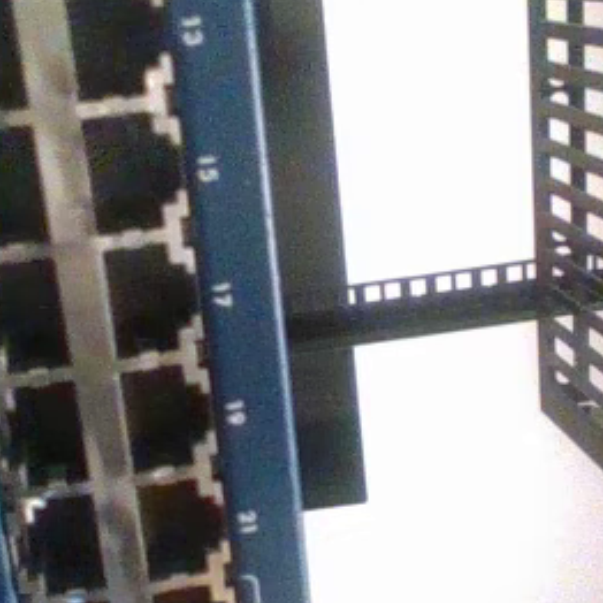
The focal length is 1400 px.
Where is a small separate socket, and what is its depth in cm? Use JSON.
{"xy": [171, 417], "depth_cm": 16.4}
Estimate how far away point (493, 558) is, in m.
3.74
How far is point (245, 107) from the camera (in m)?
0.15
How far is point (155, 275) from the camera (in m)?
0.16
